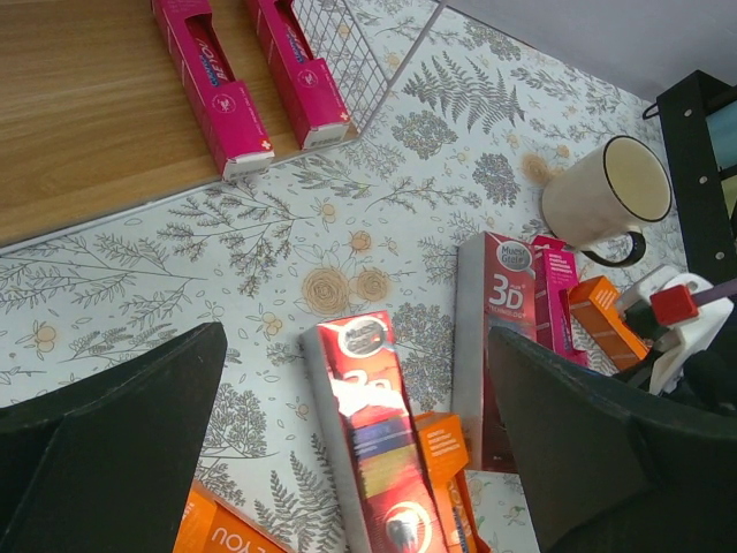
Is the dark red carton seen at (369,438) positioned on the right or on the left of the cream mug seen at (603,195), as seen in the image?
left
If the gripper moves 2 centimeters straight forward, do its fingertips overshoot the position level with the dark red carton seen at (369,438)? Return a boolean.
False
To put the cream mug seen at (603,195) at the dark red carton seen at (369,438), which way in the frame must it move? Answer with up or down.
down
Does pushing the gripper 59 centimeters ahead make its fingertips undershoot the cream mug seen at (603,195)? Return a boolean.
False
